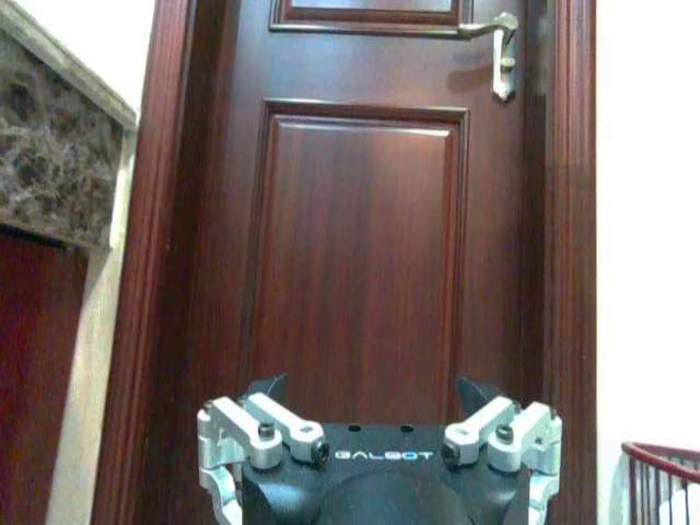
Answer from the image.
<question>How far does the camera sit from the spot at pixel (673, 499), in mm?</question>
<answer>509 mm, roughly.</answer>
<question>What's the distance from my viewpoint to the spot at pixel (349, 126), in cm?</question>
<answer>The camera is 76.0 cm from the spot at pixel (349, 126).</answer>
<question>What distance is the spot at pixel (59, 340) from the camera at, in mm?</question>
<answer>Roughly 602 mm.</answer>
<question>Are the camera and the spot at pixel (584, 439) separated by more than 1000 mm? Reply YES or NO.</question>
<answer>NO.</answer>
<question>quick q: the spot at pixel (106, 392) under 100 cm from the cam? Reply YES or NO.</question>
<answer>YES.</answer>
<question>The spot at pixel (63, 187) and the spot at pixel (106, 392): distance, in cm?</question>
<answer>My estimate is 26.2 cm.</answer>
